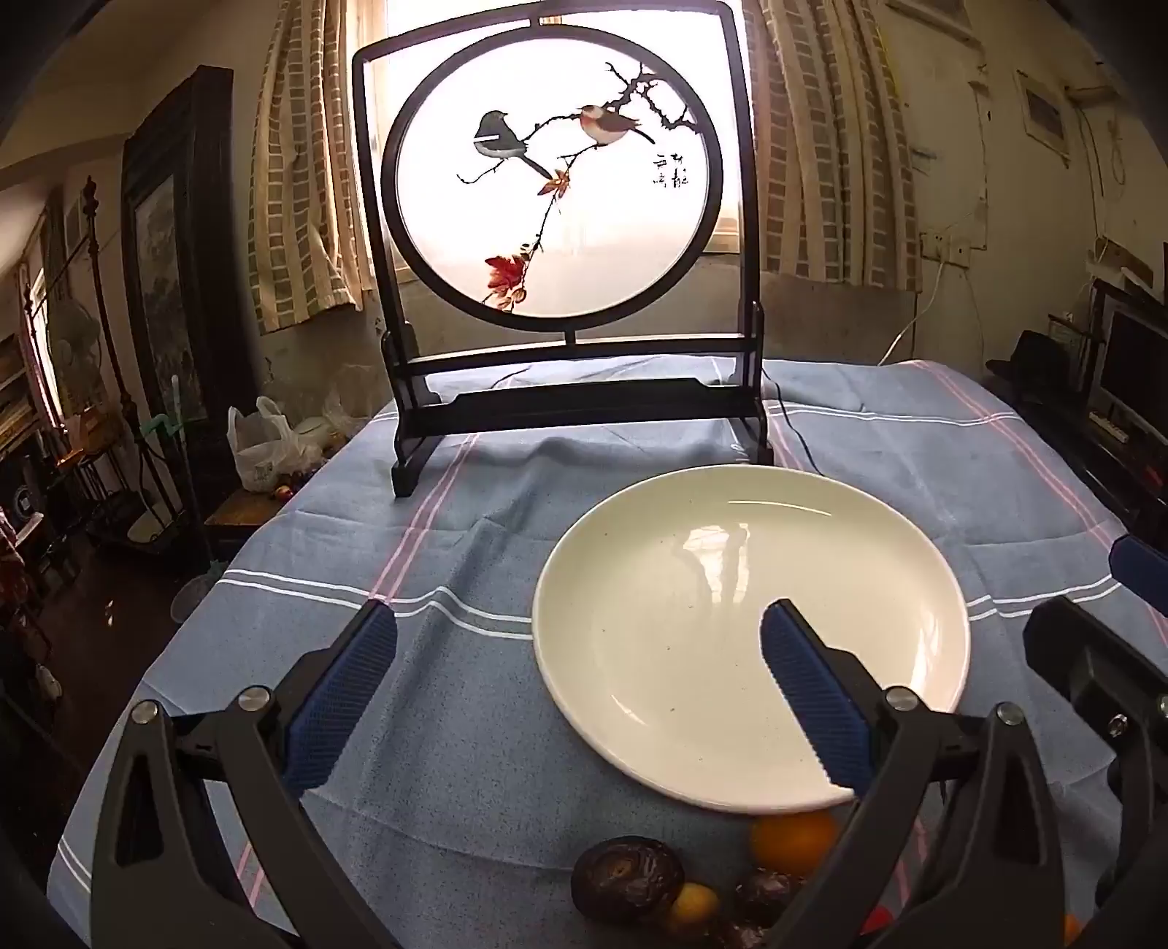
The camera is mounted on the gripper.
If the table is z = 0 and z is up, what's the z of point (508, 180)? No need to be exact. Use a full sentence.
Measured up from the table, point (508, 180) is at 26 centimetres.
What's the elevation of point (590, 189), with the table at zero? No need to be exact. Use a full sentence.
Point (590, 189) is 24 centimetres above the table.
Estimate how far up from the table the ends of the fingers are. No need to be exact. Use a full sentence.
To bring its tips level with the table, the hand must descend 11 centimetres.
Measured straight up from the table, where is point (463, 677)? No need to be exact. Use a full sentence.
Relative to the table, the height of point (463, 677) is 0 centimetres.
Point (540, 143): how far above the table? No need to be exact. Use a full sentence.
Measured up from the table, point (540, 143) is at 29 centimetres.
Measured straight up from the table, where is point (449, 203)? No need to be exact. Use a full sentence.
Point (449, 203) is 24 centimetres above the table.
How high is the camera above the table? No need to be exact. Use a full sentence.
The lens's height over the table is 21 centimetres.
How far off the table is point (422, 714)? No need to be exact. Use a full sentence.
Relative to the table, the height of point (422, 714) is 0 centimetres.
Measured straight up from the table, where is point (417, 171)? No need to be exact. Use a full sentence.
Relative to the table, the height of point (417, 171) is 28 centimetres.
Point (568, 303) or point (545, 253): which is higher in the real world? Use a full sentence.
Of point (568, 303) and point (545, 253), point (545, 253) is higher.
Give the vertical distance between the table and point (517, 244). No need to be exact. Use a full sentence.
Point (517, 244) is 20 centimetres above the table.
